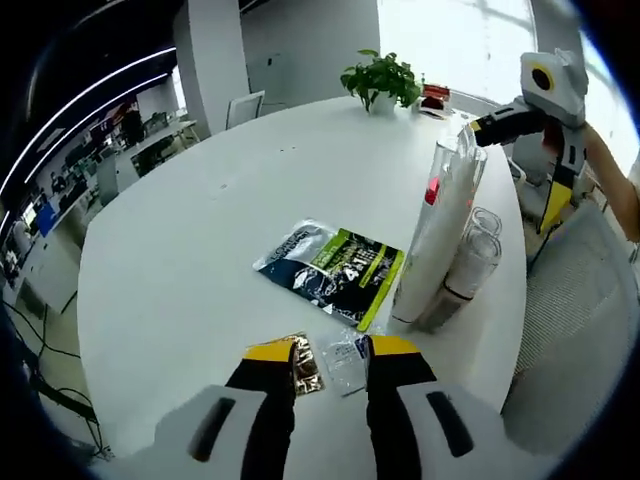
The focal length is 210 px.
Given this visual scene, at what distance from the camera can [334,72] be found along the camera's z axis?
2.042 meters

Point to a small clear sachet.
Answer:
(345, 355)

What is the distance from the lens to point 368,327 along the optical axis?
0.198 m

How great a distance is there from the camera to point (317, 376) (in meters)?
0.166

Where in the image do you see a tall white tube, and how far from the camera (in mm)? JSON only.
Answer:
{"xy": [440, 235], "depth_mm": 91}

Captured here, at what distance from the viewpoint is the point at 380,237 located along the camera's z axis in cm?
28.7

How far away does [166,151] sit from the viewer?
7.875ft

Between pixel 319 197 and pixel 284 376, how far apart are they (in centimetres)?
32.0

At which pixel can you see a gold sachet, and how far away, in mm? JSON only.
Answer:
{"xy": [305, 365], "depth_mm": 174}

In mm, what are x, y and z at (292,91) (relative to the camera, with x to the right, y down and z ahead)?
(-472, -2147, 2501)

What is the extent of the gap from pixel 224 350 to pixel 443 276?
0.217 m

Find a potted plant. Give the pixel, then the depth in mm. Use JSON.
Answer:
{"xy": [380, 80], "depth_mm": 691}

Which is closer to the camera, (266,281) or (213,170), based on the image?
(266,281)

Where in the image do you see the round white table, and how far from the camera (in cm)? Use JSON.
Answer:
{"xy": [200, 220], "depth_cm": 34.5}

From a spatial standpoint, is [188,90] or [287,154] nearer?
[287,154]

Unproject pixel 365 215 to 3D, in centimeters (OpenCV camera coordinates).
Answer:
(6.2, -3.7, 32.1)

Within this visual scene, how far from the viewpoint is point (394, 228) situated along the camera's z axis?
0.975 feet

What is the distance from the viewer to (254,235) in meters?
0.306

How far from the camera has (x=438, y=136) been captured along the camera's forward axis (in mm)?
627

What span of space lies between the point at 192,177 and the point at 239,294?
45.0 centimetres

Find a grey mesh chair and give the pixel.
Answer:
[570, 330]

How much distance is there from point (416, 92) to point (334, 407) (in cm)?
112.2

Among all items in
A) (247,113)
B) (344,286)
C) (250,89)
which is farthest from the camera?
(250,89)
